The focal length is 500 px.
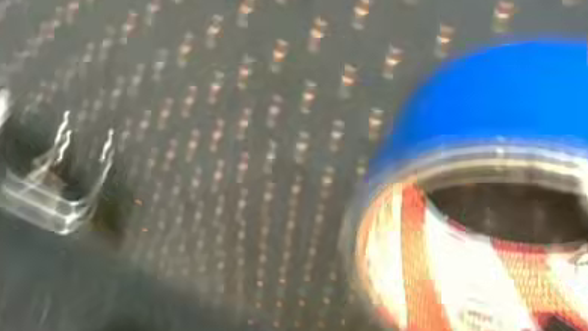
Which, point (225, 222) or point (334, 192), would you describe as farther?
point (225, 222)

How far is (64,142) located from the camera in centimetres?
28.0

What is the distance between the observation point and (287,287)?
0.278 meters

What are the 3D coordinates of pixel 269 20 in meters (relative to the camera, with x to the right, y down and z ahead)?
(-0.008, -0.049, 0.169)

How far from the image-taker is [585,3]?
0.127m

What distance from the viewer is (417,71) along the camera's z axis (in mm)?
155

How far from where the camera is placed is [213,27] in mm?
181

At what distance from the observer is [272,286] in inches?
11.18

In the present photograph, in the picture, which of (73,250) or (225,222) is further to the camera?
(73,250)

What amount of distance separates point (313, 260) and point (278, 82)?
4.09 inches

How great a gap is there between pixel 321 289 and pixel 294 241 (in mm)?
37

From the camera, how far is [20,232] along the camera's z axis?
1.192 ft

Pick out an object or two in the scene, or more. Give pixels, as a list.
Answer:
- blue tape roll [549, 201]

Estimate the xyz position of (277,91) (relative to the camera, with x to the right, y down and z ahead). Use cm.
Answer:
(-0.6, -2.8, 18.8)

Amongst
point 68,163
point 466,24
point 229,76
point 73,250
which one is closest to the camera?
point 466,24

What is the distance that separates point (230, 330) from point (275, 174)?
5.81 inches

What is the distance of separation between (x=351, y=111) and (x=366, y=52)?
25 mm

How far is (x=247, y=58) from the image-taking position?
0.603ft
